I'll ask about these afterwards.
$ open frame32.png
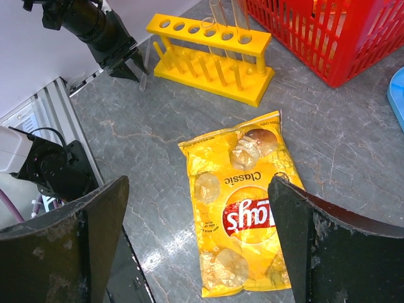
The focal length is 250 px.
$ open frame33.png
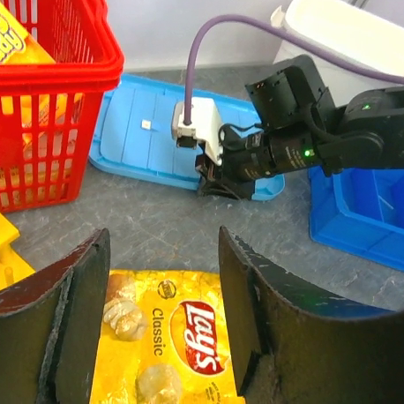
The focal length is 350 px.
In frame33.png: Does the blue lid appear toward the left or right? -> left
